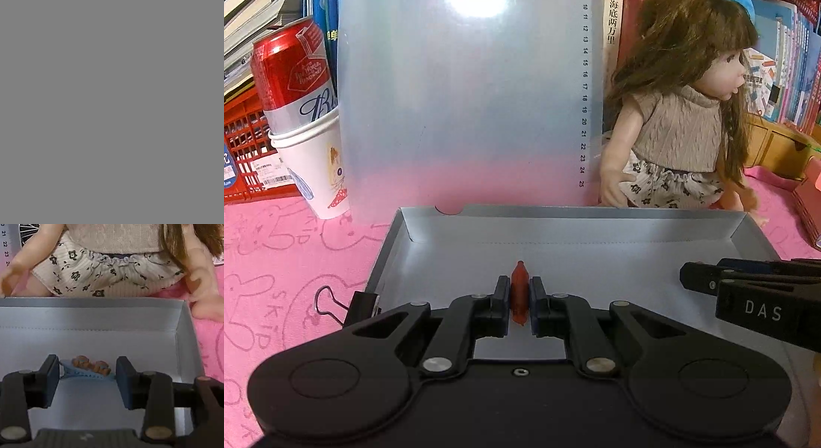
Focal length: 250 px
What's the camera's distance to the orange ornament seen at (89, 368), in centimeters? Approx. 16.9 centimeters
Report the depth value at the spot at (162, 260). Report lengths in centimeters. Approx. 21.9 centimeters
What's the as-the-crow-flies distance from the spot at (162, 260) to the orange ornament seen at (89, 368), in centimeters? Approx. 12.1 centimeters
